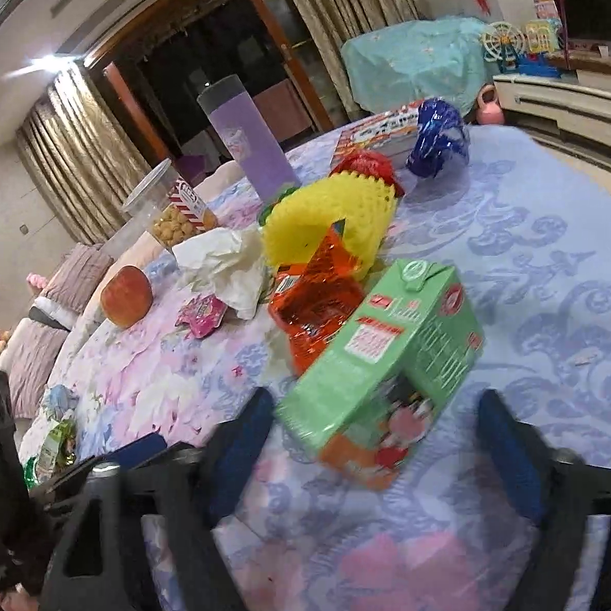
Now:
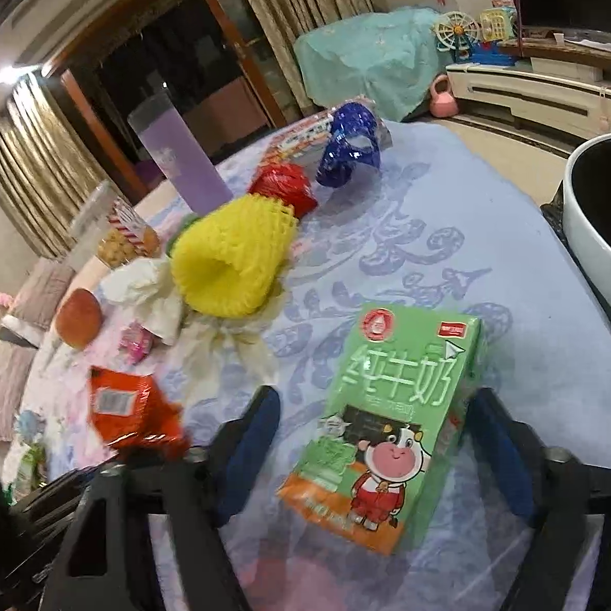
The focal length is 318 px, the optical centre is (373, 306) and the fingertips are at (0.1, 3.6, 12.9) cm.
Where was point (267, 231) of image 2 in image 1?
[377, 203]
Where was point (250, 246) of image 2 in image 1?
[361, 216]
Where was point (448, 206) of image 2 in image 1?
[546, 197]
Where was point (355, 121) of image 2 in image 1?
[443, 115]
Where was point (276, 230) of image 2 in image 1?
[383, 206]
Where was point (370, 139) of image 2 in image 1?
[460, 132]
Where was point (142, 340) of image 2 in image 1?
[212, 313]
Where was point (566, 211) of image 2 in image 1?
out of view
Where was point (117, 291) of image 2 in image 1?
[192, 258]
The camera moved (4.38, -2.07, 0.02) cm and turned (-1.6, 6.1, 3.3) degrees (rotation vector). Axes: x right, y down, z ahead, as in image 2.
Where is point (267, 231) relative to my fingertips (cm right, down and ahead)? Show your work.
In image 1: (377, 203)
Lens distortion: too large to triangulate
Depth by eye ≈ 18.8 cm
Right of the camera ≈ -6.7 cm
Down from the camera ≈ -4.7 cm
Offset = (right, down, depth) − fingertips = (-6.7, -4.7, 18.8) − (0.1, 3.6, 12.9) = (-6.8, -8.3, 5.9) cm
Between the fingers? no
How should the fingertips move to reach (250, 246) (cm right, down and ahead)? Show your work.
In image 1: (361, 216)
Lens distortion: too large to triangulate
Depth by eye ≈ 17.6 cm
Right of the camera ≈ -7.3 cm
Down from the camera ≈ -3.5 cm
Offset = (right, down, depth) − fingertips = (-7.3, -3.5, 17.6) − (0.1, 3.6, 12.9) = (-7.4, -7.1, 4.7) cm
Between the fingers? no
